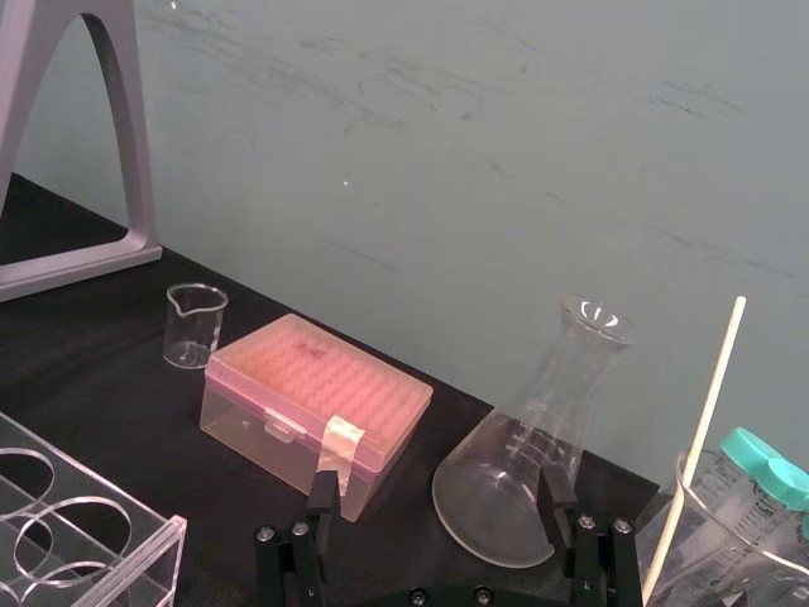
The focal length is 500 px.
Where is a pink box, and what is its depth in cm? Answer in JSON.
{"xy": [317, 398], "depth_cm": 28.4}
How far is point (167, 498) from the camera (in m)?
0.255
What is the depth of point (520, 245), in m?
0.635
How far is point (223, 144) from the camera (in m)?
0.726
